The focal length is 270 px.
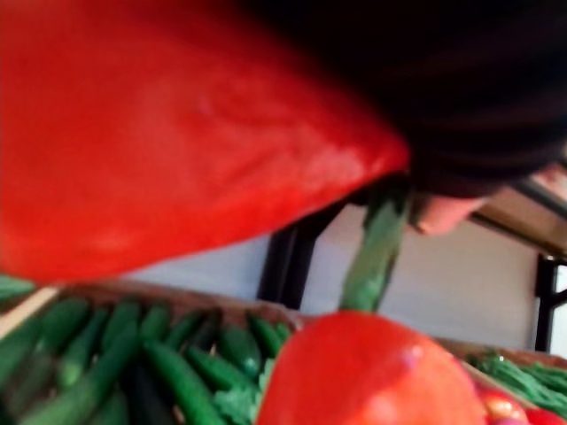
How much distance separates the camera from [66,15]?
7.0 cm

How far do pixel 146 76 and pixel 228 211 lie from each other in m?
0.04

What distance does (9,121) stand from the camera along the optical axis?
7.0 cm

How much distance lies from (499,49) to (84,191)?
0.406 feet

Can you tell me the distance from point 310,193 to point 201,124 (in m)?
0.04

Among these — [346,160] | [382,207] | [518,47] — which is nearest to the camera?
[518,47]

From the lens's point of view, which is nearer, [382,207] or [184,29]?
[184,29]

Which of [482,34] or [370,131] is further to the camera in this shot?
[370,131]

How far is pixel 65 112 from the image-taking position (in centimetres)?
7.4

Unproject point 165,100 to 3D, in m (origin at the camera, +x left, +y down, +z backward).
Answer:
(0.037, -0.036, -0.080)

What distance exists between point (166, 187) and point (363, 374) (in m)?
0.11

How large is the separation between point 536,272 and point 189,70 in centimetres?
135.3

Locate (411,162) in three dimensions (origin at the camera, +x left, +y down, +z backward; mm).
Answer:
(-56, -27, -124)

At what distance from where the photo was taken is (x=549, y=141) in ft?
0.29

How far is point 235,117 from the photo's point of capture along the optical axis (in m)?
0.09

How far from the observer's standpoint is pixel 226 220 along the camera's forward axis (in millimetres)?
93

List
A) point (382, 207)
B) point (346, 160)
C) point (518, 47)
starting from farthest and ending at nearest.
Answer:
point (382, 207) > point (346, 160) > point (518, 47)

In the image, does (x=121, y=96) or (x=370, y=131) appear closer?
(x=121, y=96)

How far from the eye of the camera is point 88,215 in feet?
0.27

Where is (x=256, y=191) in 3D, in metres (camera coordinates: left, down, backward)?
(0.012, -0.010, -0.092)

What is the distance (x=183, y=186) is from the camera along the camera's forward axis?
0.09m

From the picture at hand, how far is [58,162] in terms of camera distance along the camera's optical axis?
0.08 meters

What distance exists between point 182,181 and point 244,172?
0.78 inches
